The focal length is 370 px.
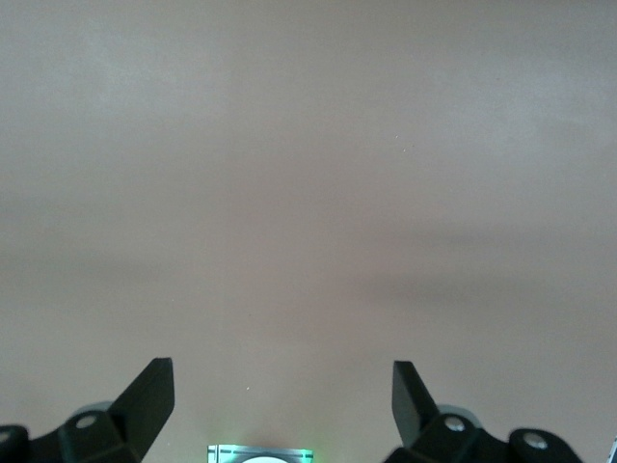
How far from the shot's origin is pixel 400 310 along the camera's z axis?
617 mm

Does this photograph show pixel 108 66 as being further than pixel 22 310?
No

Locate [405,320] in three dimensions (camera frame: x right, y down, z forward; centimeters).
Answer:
(15.8, 14.6, 62.2)

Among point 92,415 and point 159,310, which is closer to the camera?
point 92,415

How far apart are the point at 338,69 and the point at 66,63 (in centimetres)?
38.1

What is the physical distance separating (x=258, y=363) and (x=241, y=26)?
1.713ft

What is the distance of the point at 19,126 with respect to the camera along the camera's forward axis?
53.4 cm

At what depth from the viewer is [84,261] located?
587 mm

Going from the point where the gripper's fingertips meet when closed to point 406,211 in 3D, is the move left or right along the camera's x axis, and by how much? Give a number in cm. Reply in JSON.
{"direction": "right", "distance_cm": 15.8}

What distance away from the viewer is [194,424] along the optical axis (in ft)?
2.18

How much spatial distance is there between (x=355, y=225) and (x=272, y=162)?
0.16 m

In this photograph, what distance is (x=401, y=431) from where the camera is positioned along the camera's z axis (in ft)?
0.44

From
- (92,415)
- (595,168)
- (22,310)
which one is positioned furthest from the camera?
(22,310)

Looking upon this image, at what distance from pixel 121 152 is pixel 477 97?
52.6cm

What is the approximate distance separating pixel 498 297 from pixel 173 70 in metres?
0.61

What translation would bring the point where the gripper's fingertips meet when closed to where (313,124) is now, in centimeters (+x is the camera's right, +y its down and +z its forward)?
(1.5, -21.7, 37.9)

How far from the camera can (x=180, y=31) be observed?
508mm

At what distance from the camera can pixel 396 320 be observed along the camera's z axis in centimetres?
62.2

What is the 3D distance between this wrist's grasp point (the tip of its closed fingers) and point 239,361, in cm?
51.0

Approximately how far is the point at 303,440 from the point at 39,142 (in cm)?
65.4

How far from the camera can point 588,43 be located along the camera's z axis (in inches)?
20.57

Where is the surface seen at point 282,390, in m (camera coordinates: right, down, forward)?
(-0.049, 0.275, 0.651)

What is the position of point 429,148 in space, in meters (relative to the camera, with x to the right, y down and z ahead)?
(0.176, -0.126, 0.554)

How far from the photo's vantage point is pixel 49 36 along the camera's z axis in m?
0.51

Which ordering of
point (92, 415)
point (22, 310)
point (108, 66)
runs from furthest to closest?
point (22, 310) > point (108, 66) > point (92, 415)

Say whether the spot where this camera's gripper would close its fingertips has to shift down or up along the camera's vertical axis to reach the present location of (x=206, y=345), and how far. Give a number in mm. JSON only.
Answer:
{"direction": "down", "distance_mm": 130}
